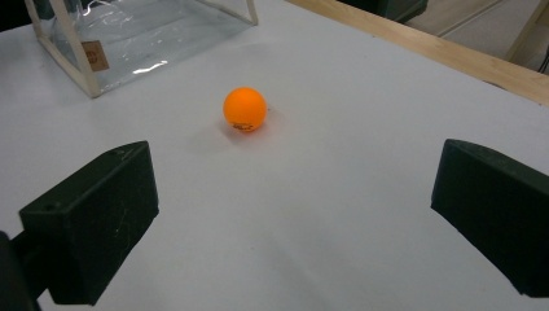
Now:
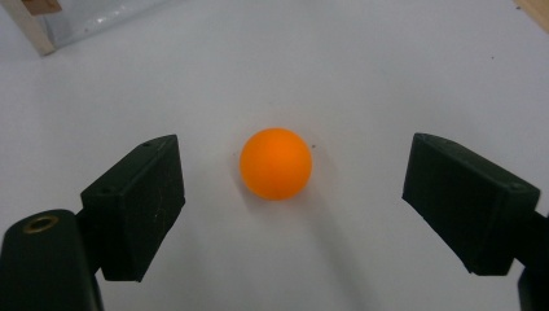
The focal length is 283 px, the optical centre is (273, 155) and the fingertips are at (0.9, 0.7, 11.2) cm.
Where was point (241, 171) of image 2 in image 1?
[224, 114]
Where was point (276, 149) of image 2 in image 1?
[242, 94]
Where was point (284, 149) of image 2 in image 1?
[247, 94]
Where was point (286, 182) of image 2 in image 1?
[251, 111]
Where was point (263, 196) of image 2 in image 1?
[239, 123]
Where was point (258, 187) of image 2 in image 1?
[235, 118]
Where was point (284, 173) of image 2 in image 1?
[249, 105]
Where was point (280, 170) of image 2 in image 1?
[246, 104]
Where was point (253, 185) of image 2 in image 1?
[232, 119]
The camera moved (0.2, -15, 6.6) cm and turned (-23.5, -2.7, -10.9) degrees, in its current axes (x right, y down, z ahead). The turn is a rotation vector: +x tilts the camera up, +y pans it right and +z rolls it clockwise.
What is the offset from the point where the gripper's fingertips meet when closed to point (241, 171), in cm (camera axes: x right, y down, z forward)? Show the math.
Same point in image 1: (224, 114)
Lens distortion: small
Without the rotation = (224, 114) rotated by (23.5, 2.7, 10.9) degrees = (253, -28)
Shift in y = -28 − 171 = -199 px
Pixels from centre = -28 − 155 = -183 px
Depth = (focal length × move down − pixels from centre × move ahead) ÷ shift = (283 × (-15) − (-183) × 6.6) ÷ (-199) = (-4245 − (-1207.8)) ÷ (-199) = -3037.2 ÷ (-199) = 15.3 cm
Right of the camera = (x − centre x) × depth ÷ focal length = (241 − 273) × 15.3 ÷ 283 = -1.7 cm
Down from the camera = (y − centre y) × depth ÷ focal length = (171 − 155) × 15.3 ÷ 283 = 0.9 cm
From the fingertips = (right, down, depth) − fingertips = (-1.7, 0.9, 15.3) − (0.9, 0.7, 11.2) = (-2.6, 0.2, 4.1) cm
If I closed now, would that point be between the fingertips? no
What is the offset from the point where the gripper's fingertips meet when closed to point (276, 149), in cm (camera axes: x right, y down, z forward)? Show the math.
Same point in image 1: (242, 94)
Lens distortion: small
Without the rotation = (242, 94) rotated by (23.5, 2.7, 10.9) degrees = (278, -52)
Shift in y = -52 − 149 = -201 px
Pixels from centre = -52 − 155 = -207 px
Depth = (focal length × move down − pixels from centre × move ahead) ÷ shift = (283 × (-15) − (-207) × 6.6) ÷ (-201) = (-4245 − (-1366.2)) ÷ (-201) = -2878.8 ÷ (-201) = 14.3 cm
Right of the camera = (x − centre x) × depth ÷ focal length = (276 − 273) × 14.3 ÷ 283 = 0.2 cm
Down from the camera = (y − centre y) × depth ÷ focal length = (149 − 155) × 14.3 ÷ 283 = -0.3 cm
From the fingertips = (right, down, depth) − fingertips = (0.2, -0.3, 14.3) − (0.9, 0.7, 11.2) = (-0.7, -1.0, 3.1) cm
If I closed now, would that point be between the fingertips? no
